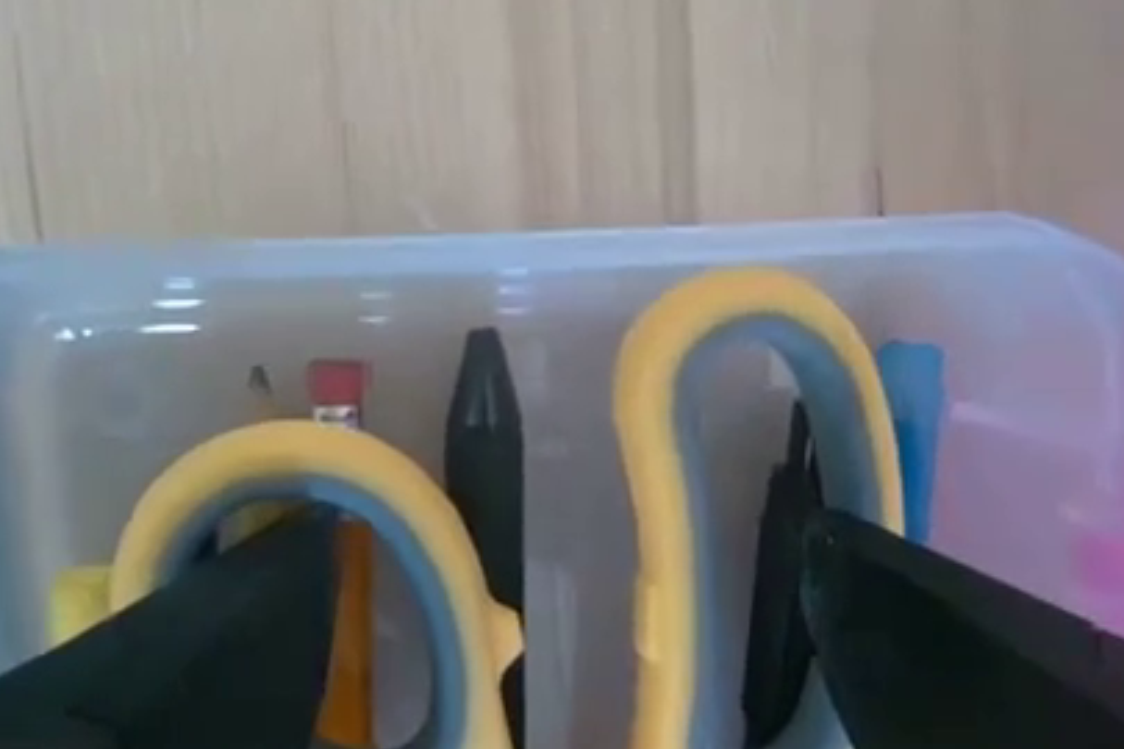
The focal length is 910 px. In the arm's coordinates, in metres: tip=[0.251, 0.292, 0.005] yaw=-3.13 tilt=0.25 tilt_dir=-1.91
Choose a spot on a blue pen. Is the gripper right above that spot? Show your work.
Blue pen: pixel (908, 400)
Going straight down, the gripper lands at: (559, 532)
Error right in the image: about 0.043 m
Error up in the image: about 0.018 m
Image right, in the arm's axes = (cos(yaw), sin(yaw)) = (cos(-3.13), sin(-3.13)) = (-1.000, -0.012)
Image up, in the arm's axes = (-sin(yaw), cos(yaw)) = (0.012, -1.000)
Move = error right * image right + error up * image up = 0.043 * (-1.000, -0.012) + 0.018 * (0.012, -1.000) = (-0.043, -0.019) m
Target = tip + move = (0.251, 0.292) + (-0.043, -0.019) = (0.208, 0.273) m
Length of the move = sqrt((-0.043)^2 + (-0.019)^2) = 0.047 m
Lined up (within 0.02 m)? 0.047 >= 0.02, so no
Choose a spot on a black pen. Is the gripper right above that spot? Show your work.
Black pen: pixel (487, 456)
Going straight down, the gripper lands at: (559, 532)
Error right in the image: about -0.011 m
Error up in the image: about 0.012 m
Image right, in the arm's axes = (cos(yaw), sin(yaw)) = (cos(-3.13), sin(-3.13)) = (-1.000, -0.012)
Image up, in the arm's axes = (-sin(yaw), cos(yaw)) = (0.012, -1.000)
Move = error right * image right + error up * image up = -0.011 * (-1.000, -0.012) + 0.012 * (0.012, -1.000) = (0.011, -0.012) m
Target = tip + move = (0.251, 0.292) + (0.011, -0.012) = (0.262, 0.280) m
Length of the move = sqrt(0.011^2 + (-0.012)^2) = 0.016 m
Lined up (within 0.02 m)? 0.016 < 0.02, so yes
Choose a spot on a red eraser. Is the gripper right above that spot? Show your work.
Red eraser: pixel (334, 398)
Going straight down, the gripper lands at: (559, 532)
Error right in the image: about -0.029 m
Error up in the image: about 0.018 m
Image right, in the arm's axes = (cos(yaw), sin(yaw)) = (cos(-3.13), sin(-3.13)) = (-1.000, -0.012)
Image up, in the arm's axes = (-sin(yaw), cos(yaw)) = (0.012, -1.000)
Move = error right * image right + error up * image up = -0.029 * (-1.000, -0.012) + 0.018 * (0.012, -1.000) = (0.029, -0.018) m
Target = tip + move = (0.251, 0.292) + (0.029, -0.018) = (0.280, 0.274) m
Length of the move = sqrt(0.029^2 + (-0.018)^2) = 0.034 m
Lined up (within 0.02 m)? 0.034 >= 0.02, so no
